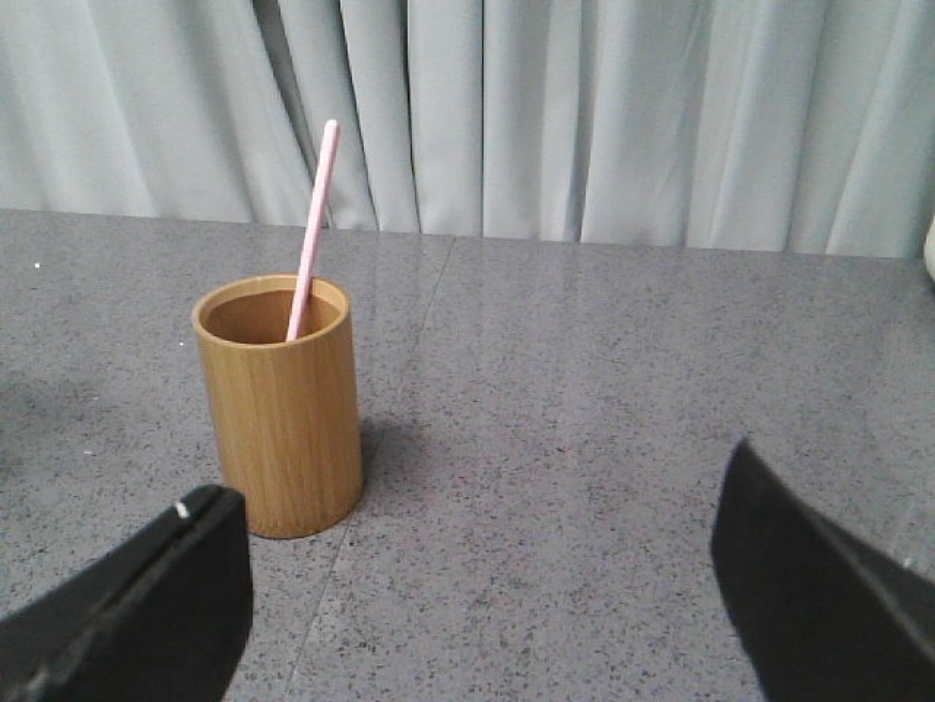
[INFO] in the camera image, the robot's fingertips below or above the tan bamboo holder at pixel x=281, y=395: Below.
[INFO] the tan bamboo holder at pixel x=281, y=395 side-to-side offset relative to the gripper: 9.7 centimetres left.
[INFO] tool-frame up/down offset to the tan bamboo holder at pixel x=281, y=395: 8.7 centimetres down.
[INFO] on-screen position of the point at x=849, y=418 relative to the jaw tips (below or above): Above.
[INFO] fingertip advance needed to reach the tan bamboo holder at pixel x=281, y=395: 23.4 centimetres.
